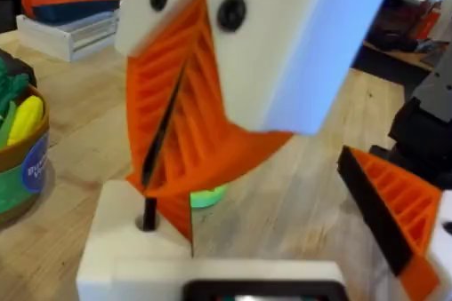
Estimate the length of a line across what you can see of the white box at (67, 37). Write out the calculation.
Actual span: about 7.0 cm
Endpoints: (67, 23), (68, 62)
Span in the image = sqrt((68 - 67)^2 + (62 - 23)^2) = 39 px
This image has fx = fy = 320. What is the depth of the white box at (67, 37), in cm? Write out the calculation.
Distance = focal length * actual span / span in the image = 320 * 7.0 / 39 = 57.4 cm
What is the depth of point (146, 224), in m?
0.125
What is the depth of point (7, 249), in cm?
29.0
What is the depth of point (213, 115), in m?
0.118
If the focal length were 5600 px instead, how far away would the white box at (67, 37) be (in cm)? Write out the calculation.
Distance = focal length * actual span / span in the image = 5600 * 7.0 / 39 = 1005.1 cm
